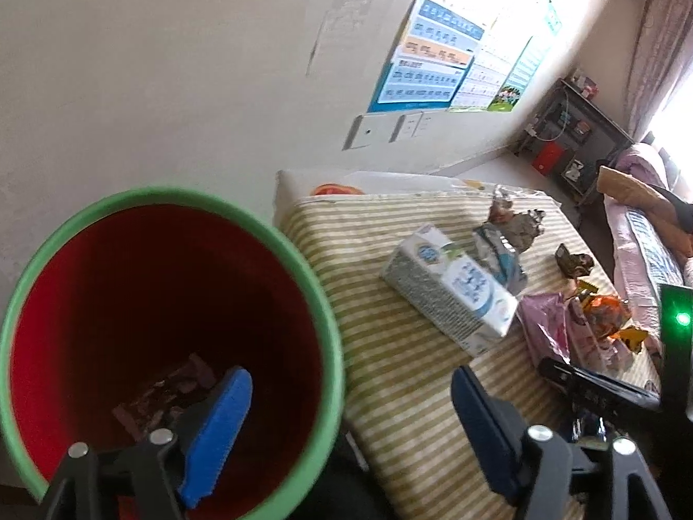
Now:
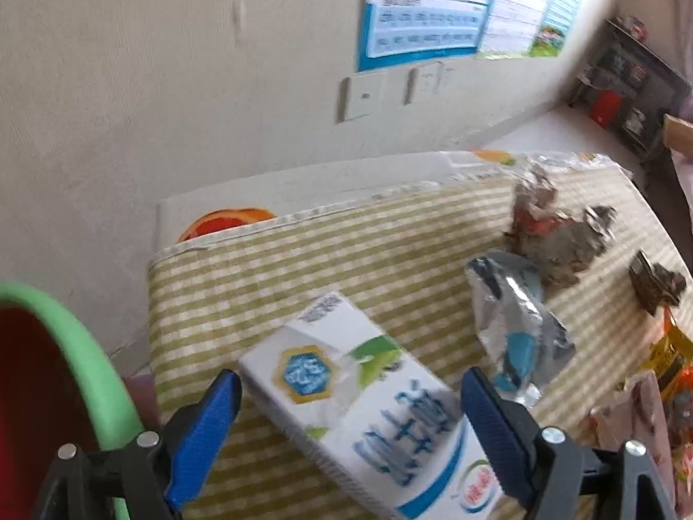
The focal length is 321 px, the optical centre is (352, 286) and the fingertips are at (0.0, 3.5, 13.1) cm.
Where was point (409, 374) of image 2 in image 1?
[466, 260]
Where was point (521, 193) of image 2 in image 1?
[494, 200]
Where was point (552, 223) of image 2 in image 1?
[511, 215]
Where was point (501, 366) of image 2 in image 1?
[497, 269]
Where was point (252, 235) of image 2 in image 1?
[358, 200]
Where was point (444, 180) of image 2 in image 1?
[449, 192]
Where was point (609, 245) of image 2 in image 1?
[541, 232]
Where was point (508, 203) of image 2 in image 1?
[483, 209]
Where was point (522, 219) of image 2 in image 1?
[495, 214]
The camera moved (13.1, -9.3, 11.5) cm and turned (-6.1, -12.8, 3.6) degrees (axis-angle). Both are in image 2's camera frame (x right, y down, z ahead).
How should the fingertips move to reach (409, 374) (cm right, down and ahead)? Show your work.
Same point in image 1: (466, 260)
Lens distortion: small
Corrected for the turn = (466, 260) rotated by (6.1, 12.8, -3.6) degrees = (555, 209)
Shift in y = 209 - 374 = -165 px
Pixels from centre = 209 - 286 = -77 px
Depth = (focal length × move down - pixels from centre × move ahead) / shift = (321 × (-9.3) - (-77) × 11.5) / (-165) = (-2985.3 - (-885.5)) / (-165) = -2099.8 / (-165) = 12.7 cm
Right of the camera = (x - centre x) × depth / focal length = (409 - 352) × 12.7 / 321 = 2.3 cm
Down from the camera = (y - centre y) × depth / focal length = (374 - 286) × 12.7 / 321 = 3.5 cm
From the fingertips = (right, down, depth) - fingertips = (2.3, 3.5, 12.7) - (0.0, 3.5, 13.1) = (2.3, 0.0, -0.4) cm
Between the fingers? maybe
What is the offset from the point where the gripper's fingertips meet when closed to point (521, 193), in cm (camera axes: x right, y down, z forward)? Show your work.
Same point in image 1: (494, 200)
Lens distortion: too large to triangulate
Depth ≈ 17.8 cm
Right of the camera ≈ 10.8 cm
Down from the camera ≈ -5.9 cm
From the fingertips = (right, down, depth) - fingertips = (10.8, -5.9, 17.8) - (0.0, 3.5, 13.1) = (10.8, -9.4, 4.7) cm
Between the fingers? no
